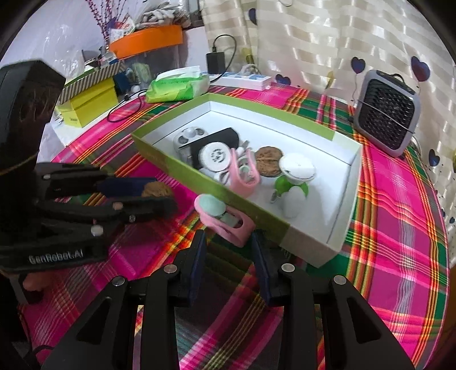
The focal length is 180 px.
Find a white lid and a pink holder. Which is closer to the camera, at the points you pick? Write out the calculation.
White lid: pixel (214, 156), depth ≈ 15.4 cm
Pink holder: pixel (238, 236), depth ≈ 11.8 cm
Compare the depths: 11.8 < 15.4
Closer: pink holder
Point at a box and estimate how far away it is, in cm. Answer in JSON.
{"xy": [339, 191], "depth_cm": 15.7}
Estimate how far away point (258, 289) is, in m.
0.107
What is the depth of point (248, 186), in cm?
14.2
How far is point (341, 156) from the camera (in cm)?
18.2
